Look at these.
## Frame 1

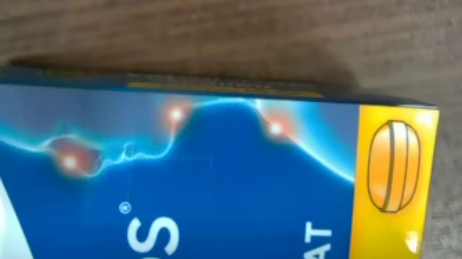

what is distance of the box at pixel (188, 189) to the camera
6.6 centimetres

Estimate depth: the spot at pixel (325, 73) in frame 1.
9.8 centimetres

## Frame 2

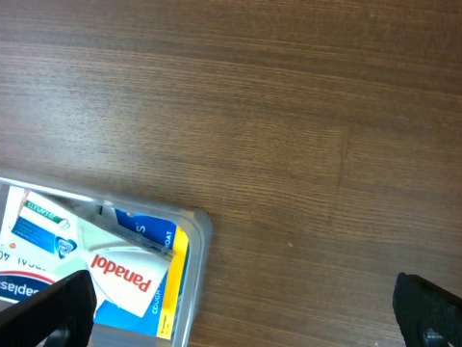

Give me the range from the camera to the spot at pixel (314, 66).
28.1 centimetres

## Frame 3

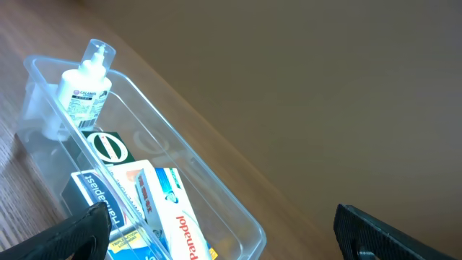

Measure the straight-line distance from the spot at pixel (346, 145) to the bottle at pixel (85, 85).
54.2 centimetres

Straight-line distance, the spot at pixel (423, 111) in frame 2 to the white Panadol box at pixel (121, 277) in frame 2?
28.9 centimetres

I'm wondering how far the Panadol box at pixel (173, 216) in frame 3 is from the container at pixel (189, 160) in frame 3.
8.0 centimetres

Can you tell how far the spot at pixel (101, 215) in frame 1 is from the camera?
6.5 centimetres

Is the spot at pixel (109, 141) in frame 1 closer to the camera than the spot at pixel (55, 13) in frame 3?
yes

